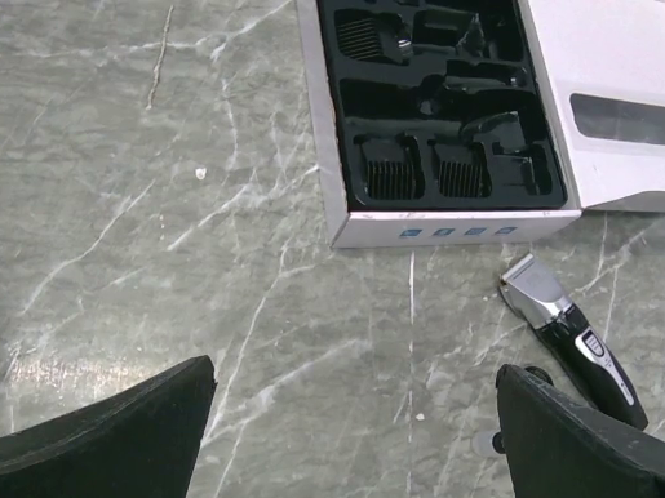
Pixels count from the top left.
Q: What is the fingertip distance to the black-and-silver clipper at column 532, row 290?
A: 30.8 centimeters
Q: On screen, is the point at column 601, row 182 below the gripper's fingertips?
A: no
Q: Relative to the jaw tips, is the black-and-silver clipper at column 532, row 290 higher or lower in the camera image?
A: higher
